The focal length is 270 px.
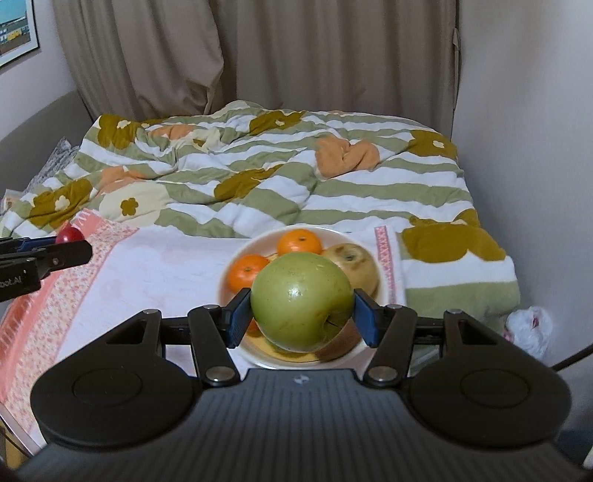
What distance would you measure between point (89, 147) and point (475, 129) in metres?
1.662

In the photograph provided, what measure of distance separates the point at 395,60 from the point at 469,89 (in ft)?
1.316

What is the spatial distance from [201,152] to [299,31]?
0.743 metres

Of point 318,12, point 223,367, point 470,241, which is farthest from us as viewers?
point 318,12

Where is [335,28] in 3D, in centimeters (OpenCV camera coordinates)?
(16.0, -89.7, 100.3)

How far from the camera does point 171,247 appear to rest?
0.416 m

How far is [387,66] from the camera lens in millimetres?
1116

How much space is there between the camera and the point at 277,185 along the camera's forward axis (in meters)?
0.741

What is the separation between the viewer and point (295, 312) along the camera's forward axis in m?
0.112

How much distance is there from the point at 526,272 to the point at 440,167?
43.2 centimetres

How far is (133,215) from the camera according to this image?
0.764 m

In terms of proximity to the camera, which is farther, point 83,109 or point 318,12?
point 83,109

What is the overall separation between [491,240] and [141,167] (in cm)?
112.8

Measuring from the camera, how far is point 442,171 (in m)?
0.781

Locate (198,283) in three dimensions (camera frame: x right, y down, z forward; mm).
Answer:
(-140, 77, 359)

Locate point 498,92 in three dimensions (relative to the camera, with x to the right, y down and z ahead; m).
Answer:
(0.670, -0.459, 0.668)

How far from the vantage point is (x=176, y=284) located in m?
0.359

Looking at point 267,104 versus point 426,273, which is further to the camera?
point 267,104

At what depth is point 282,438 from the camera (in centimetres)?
3.8

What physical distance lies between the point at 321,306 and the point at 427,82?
1.401 m

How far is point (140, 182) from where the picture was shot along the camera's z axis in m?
0.838

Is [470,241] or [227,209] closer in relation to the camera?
[470,241]

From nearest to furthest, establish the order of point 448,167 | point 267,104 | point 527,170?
point 527,170, point 448,167, point 267,104
